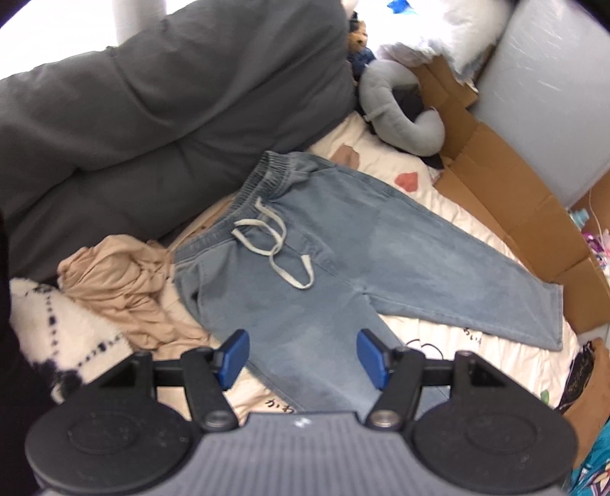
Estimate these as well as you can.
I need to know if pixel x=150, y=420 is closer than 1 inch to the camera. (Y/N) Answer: N
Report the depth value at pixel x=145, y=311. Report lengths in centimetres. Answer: 42.4 centimetres
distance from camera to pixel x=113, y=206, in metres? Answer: 0.390 metres
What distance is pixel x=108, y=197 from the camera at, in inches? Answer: 14.8 inches
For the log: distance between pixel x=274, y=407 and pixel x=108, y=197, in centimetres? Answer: 44.7 centimetres
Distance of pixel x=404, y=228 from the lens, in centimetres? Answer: 59.2 centimetres
